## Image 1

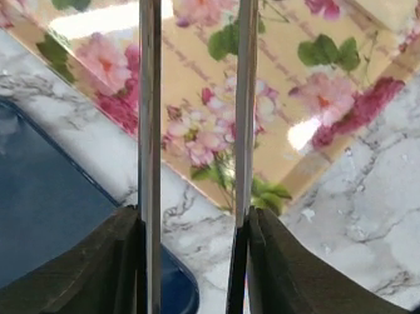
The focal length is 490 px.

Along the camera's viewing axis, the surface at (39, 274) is 0.093 m out.
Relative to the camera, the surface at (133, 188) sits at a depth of 0.296 m.
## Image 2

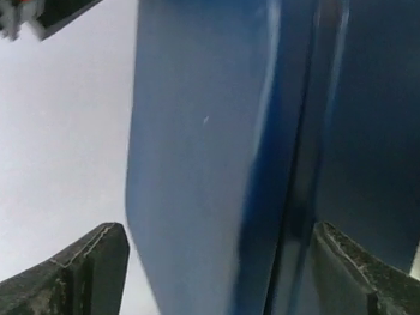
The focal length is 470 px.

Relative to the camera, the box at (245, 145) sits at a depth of 0.134 m.
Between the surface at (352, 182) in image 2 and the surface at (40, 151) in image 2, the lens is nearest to the surface at (352, 182) in image 2.
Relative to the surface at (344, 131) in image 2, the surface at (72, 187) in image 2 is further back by 0.302 m.
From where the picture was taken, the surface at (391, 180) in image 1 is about 0.303 m away.
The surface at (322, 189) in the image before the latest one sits 0.302 m from the camera.
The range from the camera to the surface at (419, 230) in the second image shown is 0.166 m.
